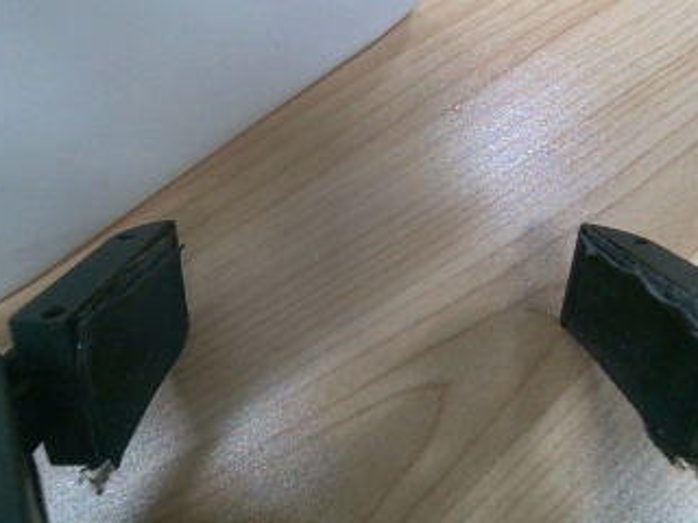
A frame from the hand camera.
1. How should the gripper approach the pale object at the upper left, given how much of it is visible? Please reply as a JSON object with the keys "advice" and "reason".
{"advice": "Reposition the camera to see the whole object before attempting a gentle grasp.", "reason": "The object extends beyond the edge of the picture, so its full shape is not visible."}
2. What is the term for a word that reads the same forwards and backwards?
A palindrome.
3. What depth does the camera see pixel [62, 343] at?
6.2cm
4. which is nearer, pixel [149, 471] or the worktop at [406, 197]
Pixel [149, 471]
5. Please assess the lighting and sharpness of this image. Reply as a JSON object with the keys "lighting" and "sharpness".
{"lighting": "Indoor-style lighting with a bright, glossy reflection towards the upper right", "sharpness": "Somewhat soft and grainy, although the main shapes remain clear"}
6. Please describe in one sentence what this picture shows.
The picture shows a light wood-grain surface seen between two black gripper fingers, with a plain, pale object in the upper left corner.
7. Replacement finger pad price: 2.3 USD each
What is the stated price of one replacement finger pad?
The stated price is 2.3 USD for each replacement finger pad.
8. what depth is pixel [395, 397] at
10.0cm
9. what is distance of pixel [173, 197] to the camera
11.6cm
